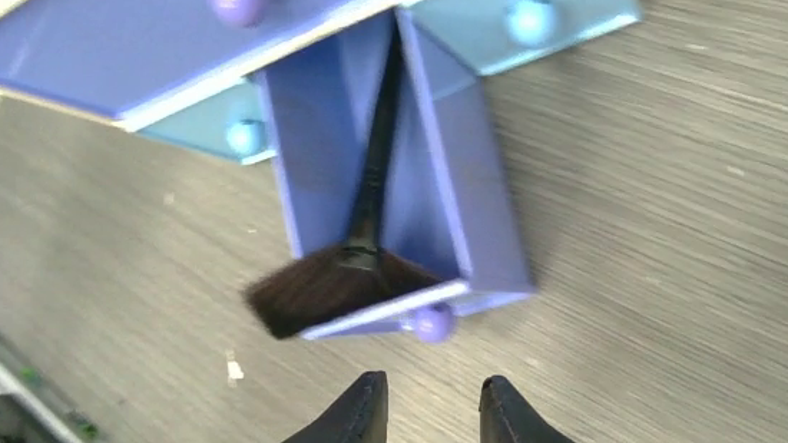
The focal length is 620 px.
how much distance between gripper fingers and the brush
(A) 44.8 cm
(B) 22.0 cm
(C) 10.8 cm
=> (C) 10.8 cm
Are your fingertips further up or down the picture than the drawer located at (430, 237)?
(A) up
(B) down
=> (B) down
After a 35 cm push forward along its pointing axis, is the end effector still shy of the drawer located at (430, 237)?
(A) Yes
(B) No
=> (B) No
